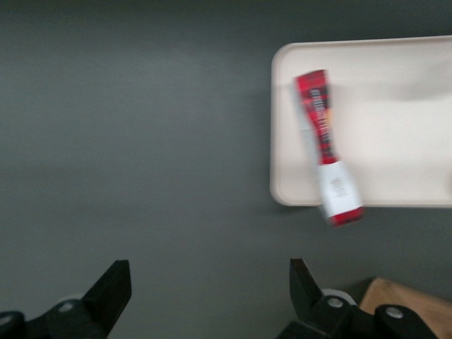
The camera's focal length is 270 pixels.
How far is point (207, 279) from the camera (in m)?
0.54
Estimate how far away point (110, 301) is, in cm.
12.4
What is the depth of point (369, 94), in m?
0.44
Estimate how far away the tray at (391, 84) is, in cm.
43.7
